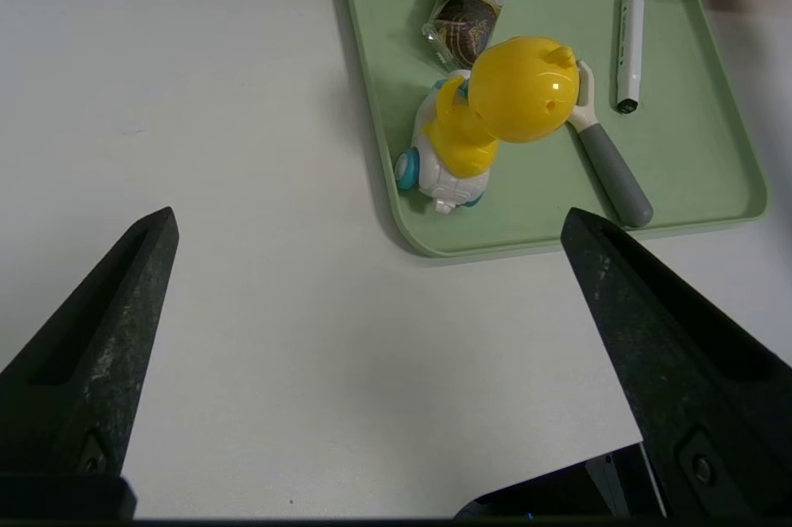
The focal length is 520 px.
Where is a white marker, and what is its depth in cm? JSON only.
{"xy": [633, 10], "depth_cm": 45.5}
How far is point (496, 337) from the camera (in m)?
0.336
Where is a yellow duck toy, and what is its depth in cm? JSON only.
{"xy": [504, 102], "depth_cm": 25.3}
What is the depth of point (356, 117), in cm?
34.1
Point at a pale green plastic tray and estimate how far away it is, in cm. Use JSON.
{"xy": [682, 138], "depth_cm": 45.3}
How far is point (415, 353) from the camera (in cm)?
31.3
